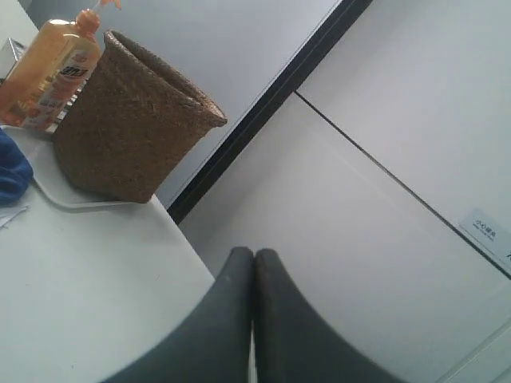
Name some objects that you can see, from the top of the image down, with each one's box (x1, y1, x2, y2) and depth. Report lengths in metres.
orange soap bottle: [0, 0, 121, 130]; 0.691 m
brown flower pot: [53, 31, 227, 203]; 0.653 m
white plastic tray: [2, 125, 133, 209]; 0.708 m

